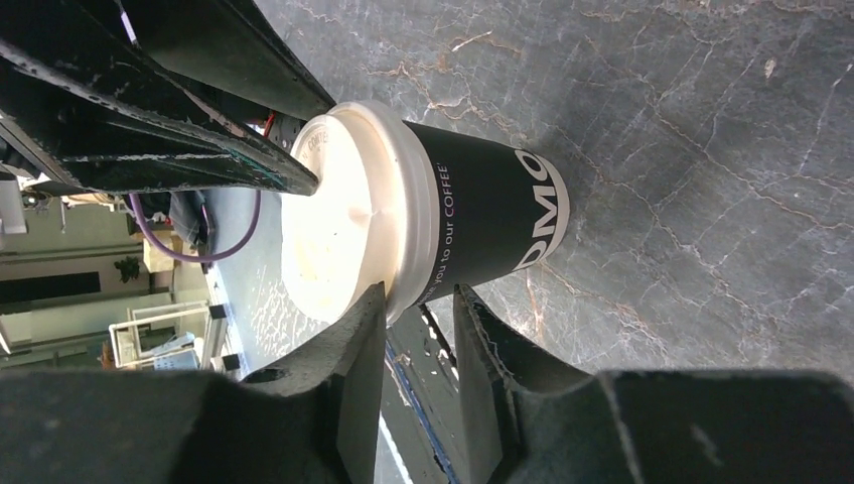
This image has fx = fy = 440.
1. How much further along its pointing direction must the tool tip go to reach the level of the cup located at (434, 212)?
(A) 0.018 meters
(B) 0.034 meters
A
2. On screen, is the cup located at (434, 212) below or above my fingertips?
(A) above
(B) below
A
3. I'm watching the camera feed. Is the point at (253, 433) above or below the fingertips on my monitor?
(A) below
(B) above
A
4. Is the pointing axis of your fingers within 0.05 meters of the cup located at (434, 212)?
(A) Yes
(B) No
A
